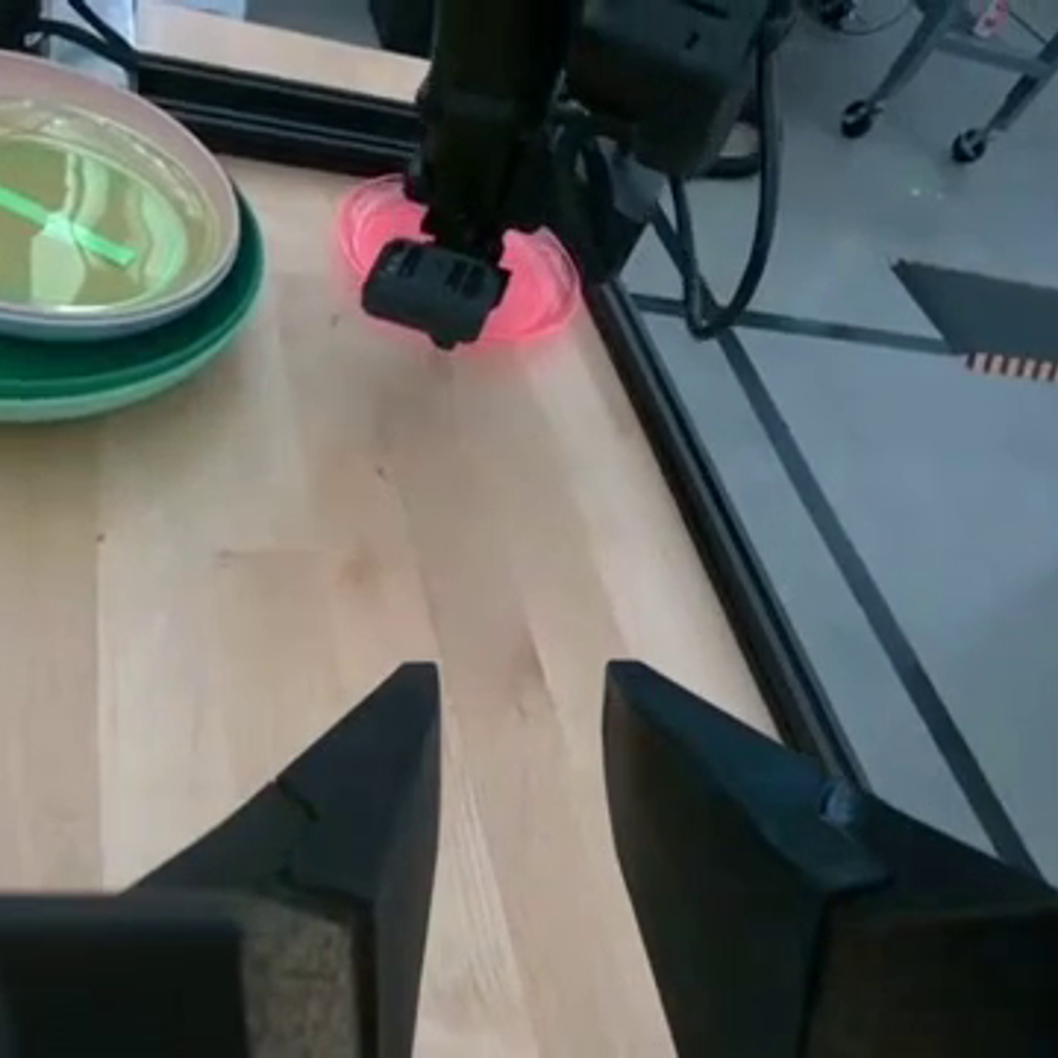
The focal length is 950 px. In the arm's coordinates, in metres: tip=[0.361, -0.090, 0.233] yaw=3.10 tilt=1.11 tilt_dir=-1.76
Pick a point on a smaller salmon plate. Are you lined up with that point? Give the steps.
Smaller salmon plate: at (13, 183)
Spot straight below the gripper: below the image
Gap right in the image ≈ -0.162 m
Gap up in the image ≈ 0.369 m
Image right, in the arm's axes = (cos(yaw), sin(yaw)) = (cos(3.10), sin(3.10)) = (-0.999, 0.042)
Image up, in the arm's axes = (-sin(yaw), cos(yaw)) = (-0.042, -0.999)
Move = gap right × image right + gap up × image up = -0.162 × (-0.999, 0.042) + 0.369 × (-0.042, -0.999) = (0.146, -0.375) m
Goal = tip + move = (0.361, -0.090) + (0.146, -0.375) = (0.507, -0.465) m
Distance to move = √(0.146² + (-0.375)²) = 0.402 m
Lined up (within 0.02 m)? 0.402 ≥ 0.02, so no
